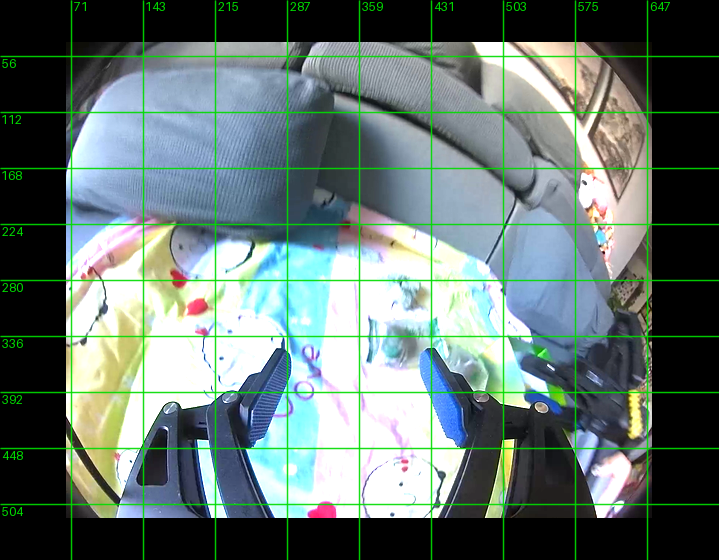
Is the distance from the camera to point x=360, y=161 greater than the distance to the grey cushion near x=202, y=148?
Yep.
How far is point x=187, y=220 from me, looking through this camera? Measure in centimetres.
Around 27.4 cm.
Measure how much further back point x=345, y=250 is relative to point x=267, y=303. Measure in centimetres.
Around 17.0 cm.
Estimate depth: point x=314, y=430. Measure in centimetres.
Around 19.6 cm.
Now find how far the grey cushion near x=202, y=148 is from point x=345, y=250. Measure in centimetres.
Around 33.6 cm.
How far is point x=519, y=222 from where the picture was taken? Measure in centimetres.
Around 56.0 cm.
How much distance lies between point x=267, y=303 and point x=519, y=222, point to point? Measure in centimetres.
Around 73.6 cm.
